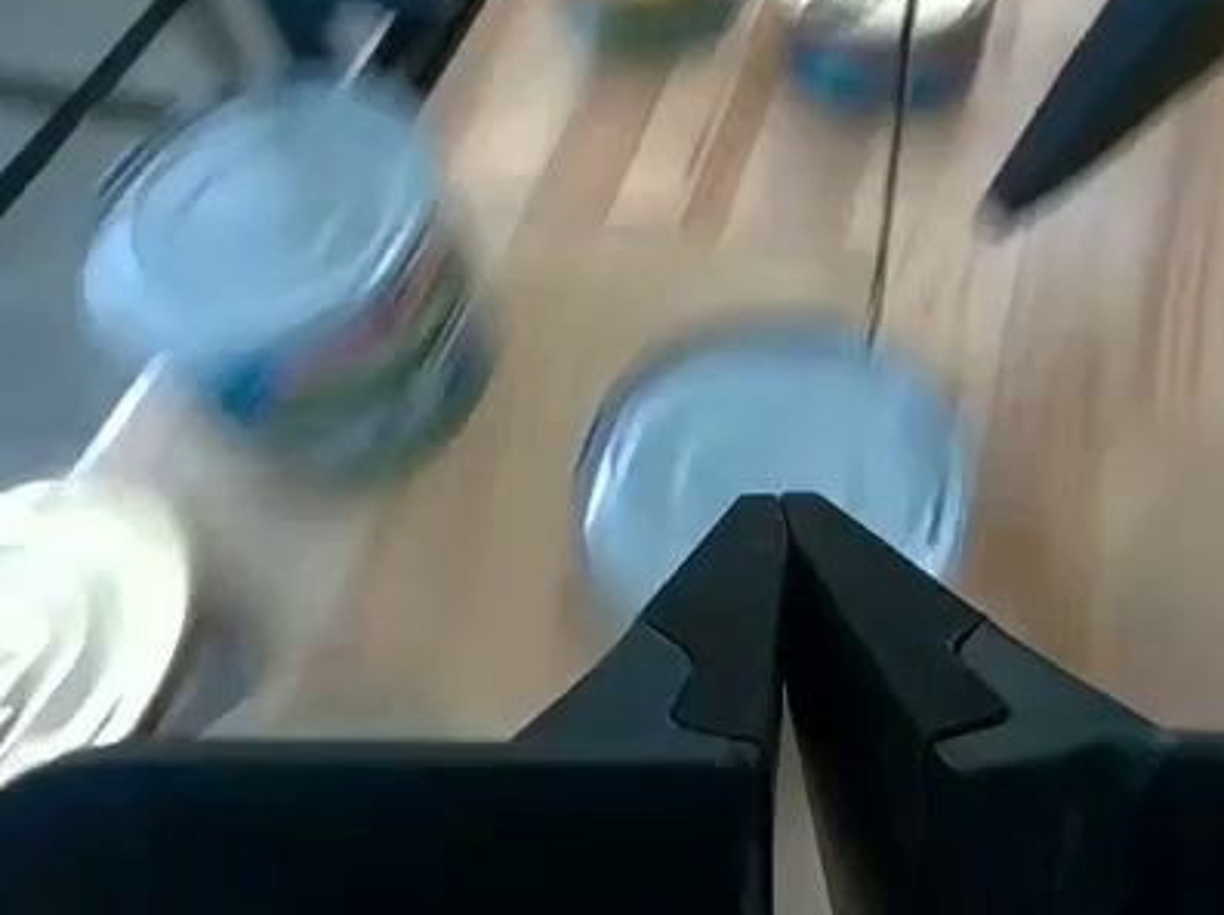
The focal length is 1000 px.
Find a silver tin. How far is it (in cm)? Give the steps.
Pixel: (769, 408)
Opposite edges: (578, 485), (960, 434)
Apparent span = √((960 − 578)² + (485 − 434)²) = 385 px
Physical span ≈ 8.4 cm
Distance from the camera = focal length × physical span / apparent span = 1000 × 8.4 / 385 = 21.8 cm
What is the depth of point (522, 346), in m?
0.281
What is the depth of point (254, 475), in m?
0.265
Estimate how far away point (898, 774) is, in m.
0.065
